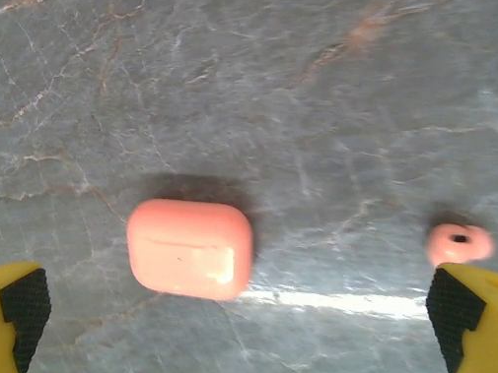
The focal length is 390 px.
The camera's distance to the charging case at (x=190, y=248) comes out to 171 mm.
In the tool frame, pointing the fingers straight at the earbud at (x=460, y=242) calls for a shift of 86 mm right and 29 mm down.
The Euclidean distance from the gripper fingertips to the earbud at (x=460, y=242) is 102 mm.
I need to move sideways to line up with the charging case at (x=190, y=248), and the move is 21 mm left.
